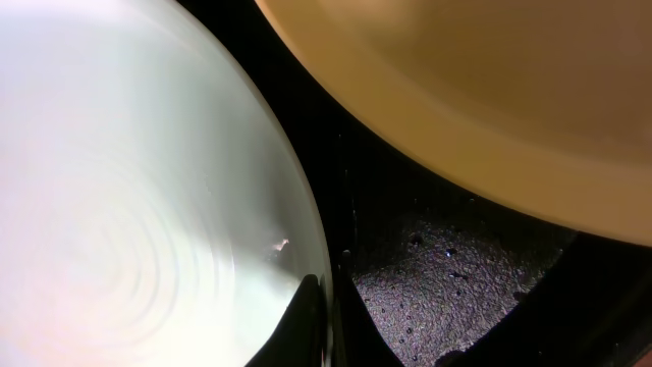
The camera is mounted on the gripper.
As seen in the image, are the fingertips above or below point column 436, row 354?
Above.
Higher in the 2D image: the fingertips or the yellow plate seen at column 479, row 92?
The yellow plate seen at column 479, row 92.
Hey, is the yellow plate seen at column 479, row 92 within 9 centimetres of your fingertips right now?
Yes.
